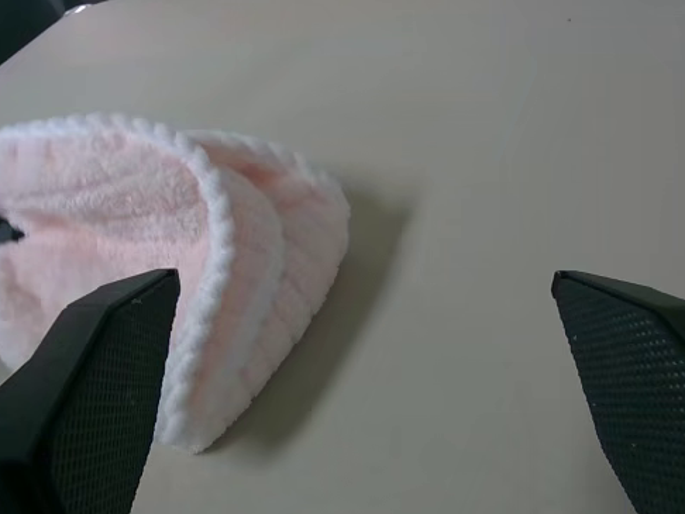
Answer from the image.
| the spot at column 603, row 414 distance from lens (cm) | 9 |
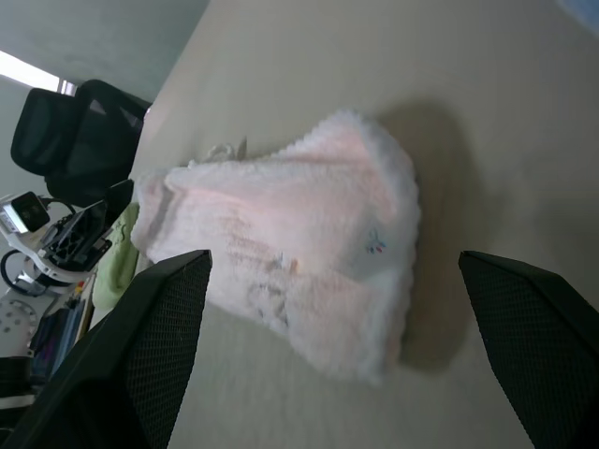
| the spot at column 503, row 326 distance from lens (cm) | 8 |
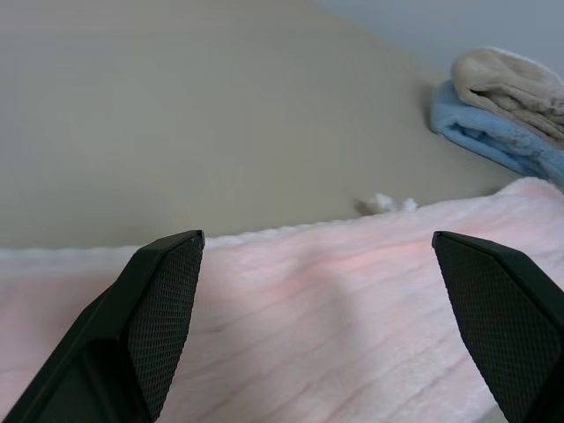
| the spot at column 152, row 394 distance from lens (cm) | 7 |
